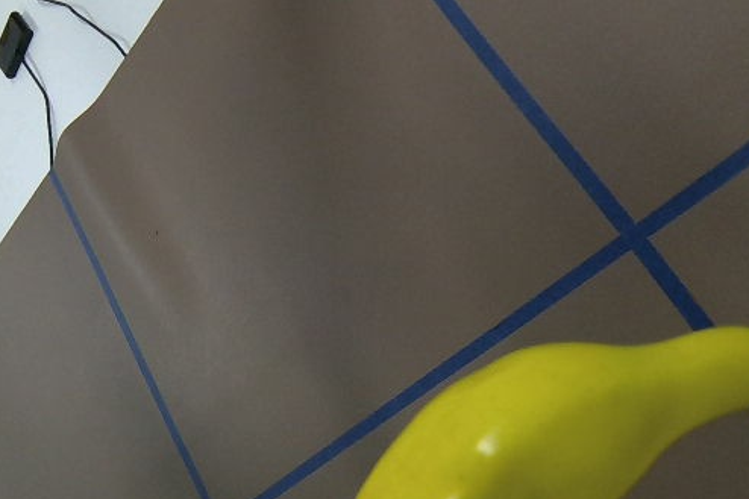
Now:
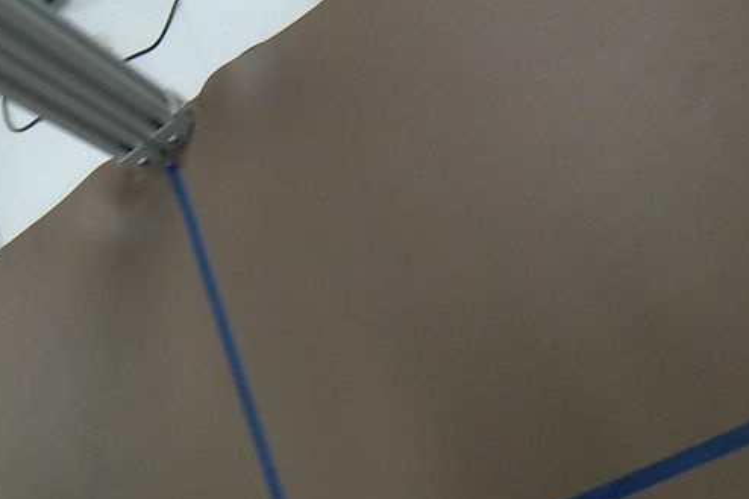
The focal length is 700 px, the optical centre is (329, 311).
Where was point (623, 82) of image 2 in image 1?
out of view
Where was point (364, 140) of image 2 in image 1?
out of view
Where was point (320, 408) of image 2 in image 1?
out of view
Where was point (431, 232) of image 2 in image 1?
out of view
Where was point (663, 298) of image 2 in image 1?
out of view
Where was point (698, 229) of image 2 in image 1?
out of view
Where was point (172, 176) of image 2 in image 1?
out of view
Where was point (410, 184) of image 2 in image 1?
out of view
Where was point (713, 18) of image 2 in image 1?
out of view
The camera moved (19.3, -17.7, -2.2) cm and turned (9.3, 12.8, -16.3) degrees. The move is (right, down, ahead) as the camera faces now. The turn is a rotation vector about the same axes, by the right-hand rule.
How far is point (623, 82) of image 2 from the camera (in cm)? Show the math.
Same point in image 1: out of view, so can't triangulate
Depth ≈ 41.1 cm
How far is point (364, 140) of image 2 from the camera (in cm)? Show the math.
Same point in image 1: out of view, so can't triangulate
Depth ≈ 46.7 cm
